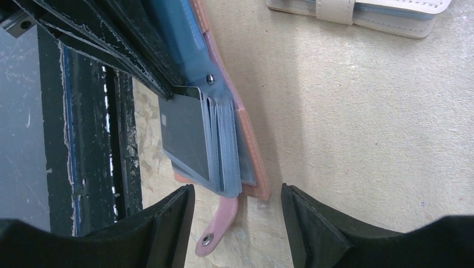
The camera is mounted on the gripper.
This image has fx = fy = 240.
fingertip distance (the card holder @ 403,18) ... 139 millimeters.
